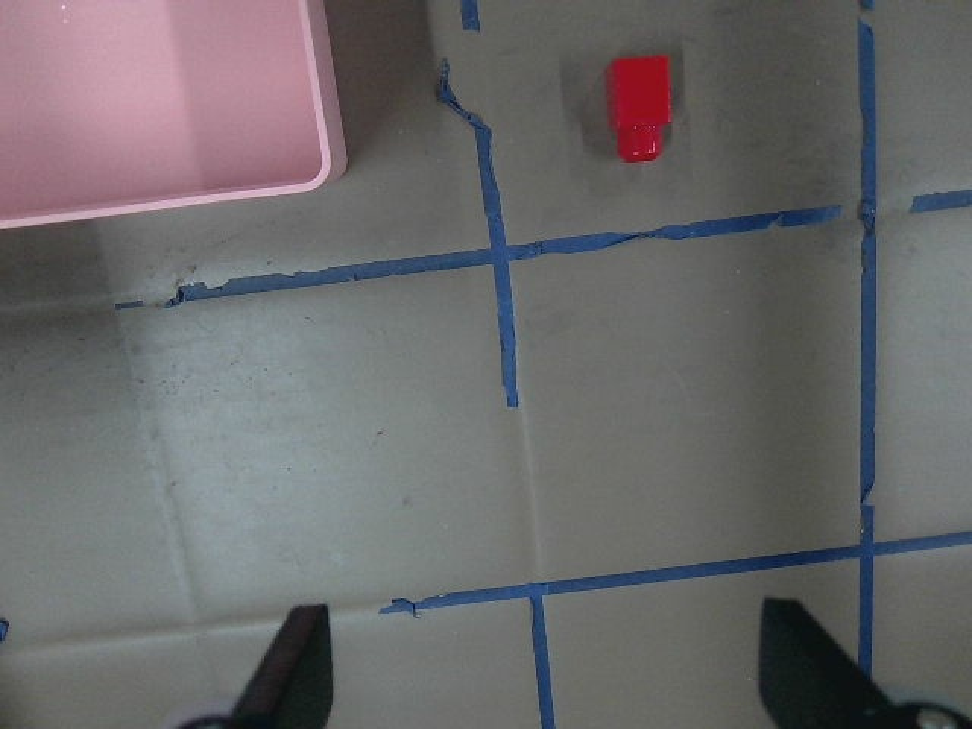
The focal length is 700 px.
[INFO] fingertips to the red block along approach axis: 26 cm
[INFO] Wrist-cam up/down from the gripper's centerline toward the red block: Up
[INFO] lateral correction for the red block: Right: 7 cm
